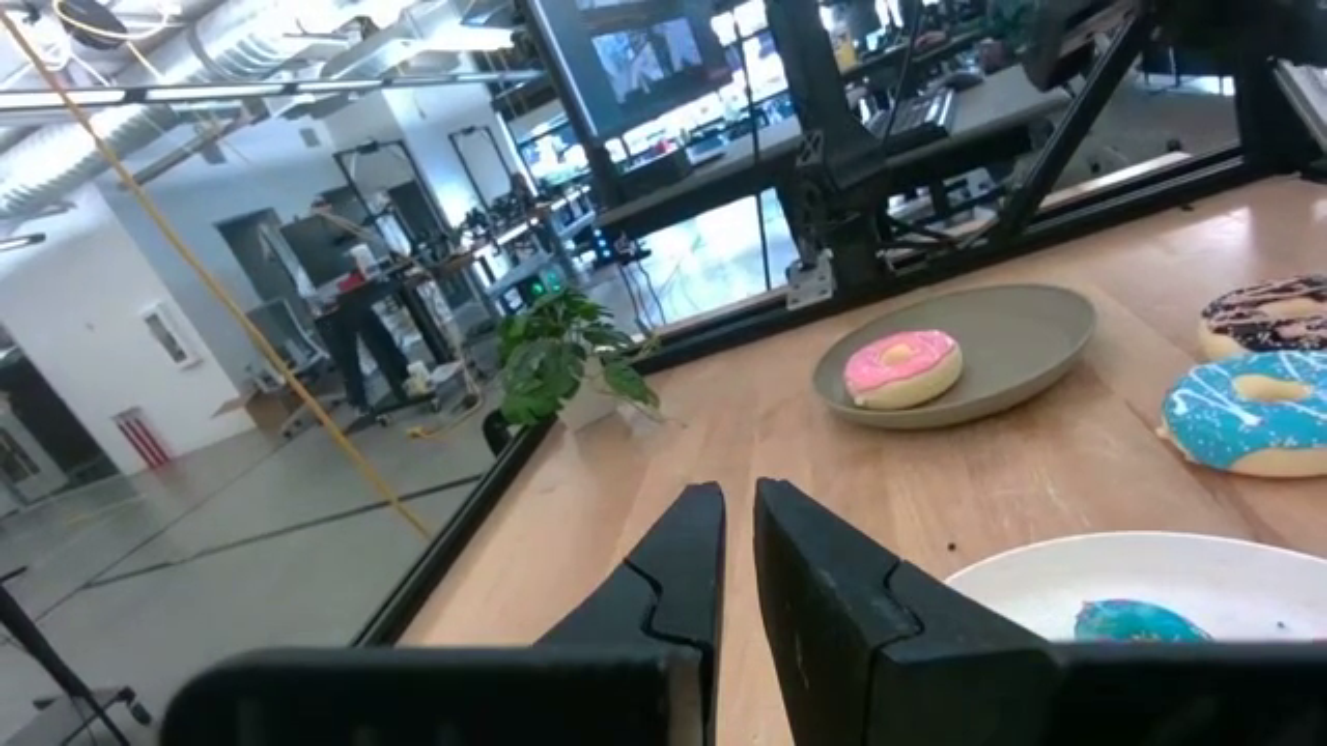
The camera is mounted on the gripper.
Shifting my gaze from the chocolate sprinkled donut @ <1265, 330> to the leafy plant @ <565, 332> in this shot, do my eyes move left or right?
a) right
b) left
b
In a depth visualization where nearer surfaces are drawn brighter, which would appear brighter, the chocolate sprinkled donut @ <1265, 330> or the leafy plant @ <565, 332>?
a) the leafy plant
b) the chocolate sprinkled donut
b
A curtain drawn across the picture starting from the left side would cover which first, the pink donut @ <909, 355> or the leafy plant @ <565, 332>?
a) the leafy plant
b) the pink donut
a
